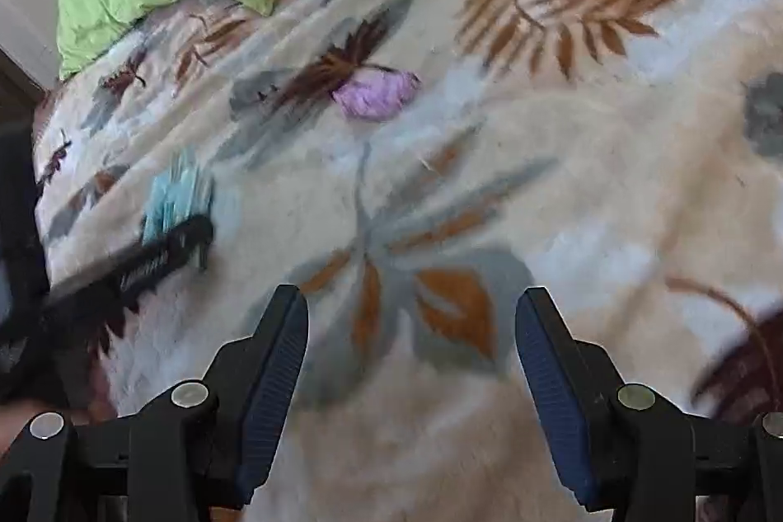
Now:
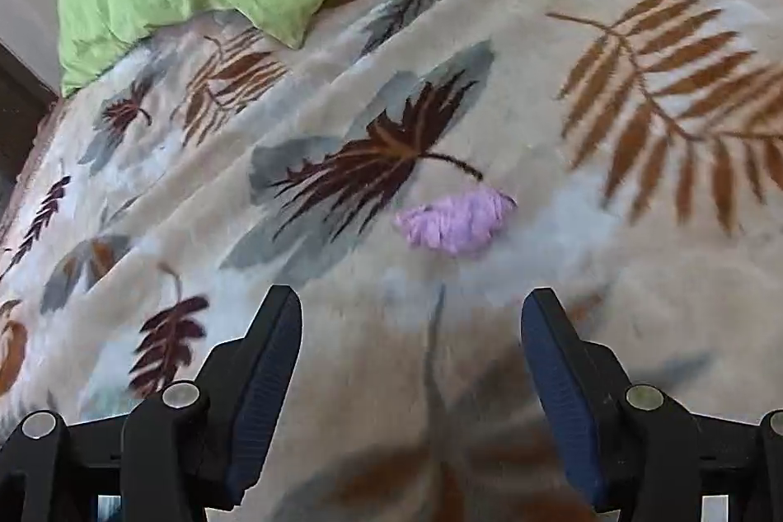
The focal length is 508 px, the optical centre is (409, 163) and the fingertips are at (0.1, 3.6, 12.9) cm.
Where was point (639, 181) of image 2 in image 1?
[506, 58]
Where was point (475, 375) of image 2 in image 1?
[388, 191]
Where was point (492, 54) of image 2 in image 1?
out of view
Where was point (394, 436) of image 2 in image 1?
[331, 244]
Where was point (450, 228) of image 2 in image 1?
[371, 96]
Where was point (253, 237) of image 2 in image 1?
[232, 140]
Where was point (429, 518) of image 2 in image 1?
[356, 300]
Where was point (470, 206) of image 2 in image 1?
[386, 82]
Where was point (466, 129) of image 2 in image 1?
[390, 47]
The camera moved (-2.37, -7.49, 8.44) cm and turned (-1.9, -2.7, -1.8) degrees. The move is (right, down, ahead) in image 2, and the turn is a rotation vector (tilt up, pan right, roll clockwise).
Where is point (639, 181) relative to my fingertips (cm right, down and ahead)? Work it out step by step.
In image 1: (506, 58)
Lens distortion: large, but it has little effect on this depth
Corrected for the turn = (506, 58) rotated by (1.9, 2.7, 1.8) degrees = (535, 43)
Disparity in y = 43 - 181 = -138 px
Pixels from centre = 43 - 163 = -120 px
Depth = (focal length * move down - pixels from centre * move ahead) / disparity = (508 * (-7.49) - (-120) * 8.44) / (-138) = (-3804.92 - (-1012.8)) / (-138) = -2792.12 / (-138) = 20.2 cm
Right of the camera ≈ 9.9 cm
Down from the camera ≈ 0.8 cm
From the fingertips = (right, down, depth) - fingertips = (9.9, 0.8, 20.2) - (0.1, 3.6, 12.9) = (9.8, -2.8, 7.3) cm
Would closing now pinch that exact spot? no
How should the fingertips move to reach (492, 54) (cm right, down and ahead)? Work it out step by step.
In image 1: out of view, so can't triangulate
Depth by eye ≈ 27.9 cm
Right of the camera ≈ 4.7 cm
Down from the camera ≈ -6.1 cm
From the fingertips = (right, down, depth) - fingertips = (4.7, -6.1, 27.9) - (0.1, 3.6, 12.9) = (4.6, -9.7, 15.0) cm
Would closing now pinch that exact spot? no
